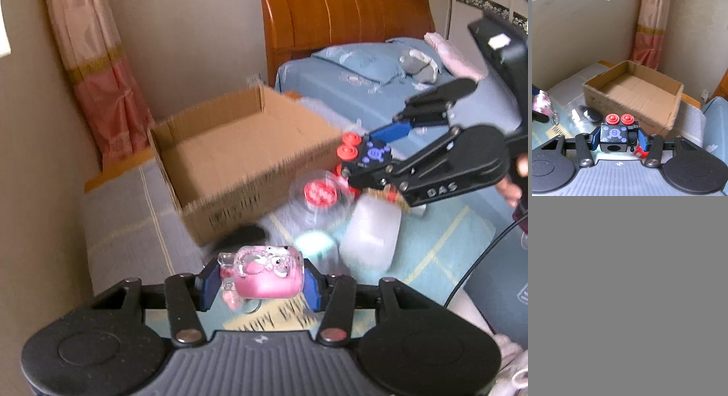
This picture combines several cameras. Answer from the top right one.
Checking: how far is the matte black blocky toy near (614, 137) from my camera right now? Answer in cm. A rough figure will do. Around 12 centimetres.
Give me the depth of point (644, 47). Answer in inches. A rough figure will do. Estimated at 34 inches.
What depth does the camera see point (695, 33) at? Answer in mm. It's roughly 824 millimetres from the lens.
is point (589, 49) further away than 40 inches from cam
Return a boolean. False
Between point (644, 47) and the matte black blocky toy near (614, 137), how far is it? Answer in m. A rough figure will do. I get 0.90 metres.
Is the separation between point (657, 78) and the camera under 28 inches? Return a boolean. True
